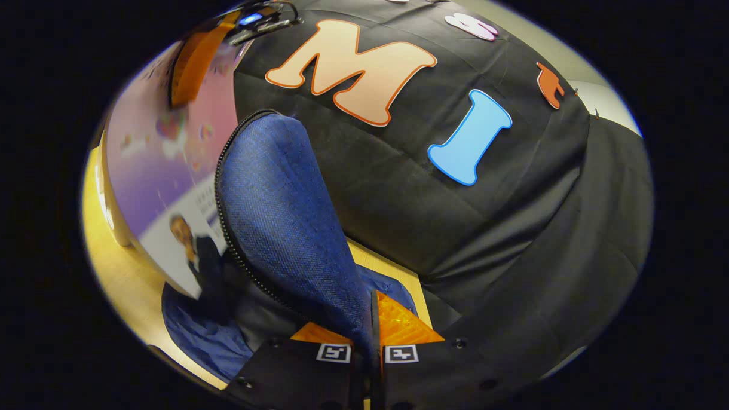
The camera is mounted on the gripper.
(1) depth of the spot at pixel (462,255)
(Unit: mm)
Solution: 602 mm
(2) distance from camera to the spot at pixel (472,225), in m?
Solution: 0.545 m
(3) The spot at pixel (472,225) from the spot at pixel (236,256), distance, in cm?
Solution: 62.7 cm
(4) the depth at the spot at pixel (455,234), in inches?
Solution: 22.0 in
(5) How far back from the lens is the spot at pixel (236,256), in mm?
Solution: 70 mm
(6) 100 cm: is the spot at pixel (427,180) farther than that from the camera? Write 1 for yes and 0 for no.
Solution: 0
